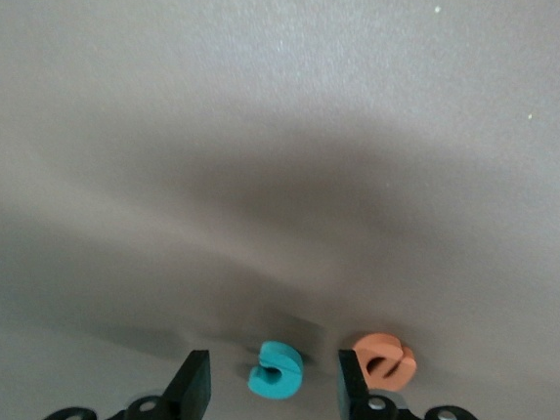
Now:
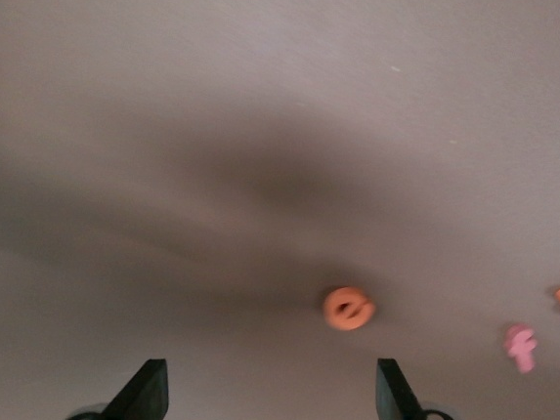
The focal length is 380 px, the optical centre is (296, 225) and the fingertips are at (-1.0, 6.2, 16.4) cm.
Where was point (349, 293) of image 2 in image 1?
[382, 342]
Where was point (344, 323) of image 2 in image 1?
[380, 384]
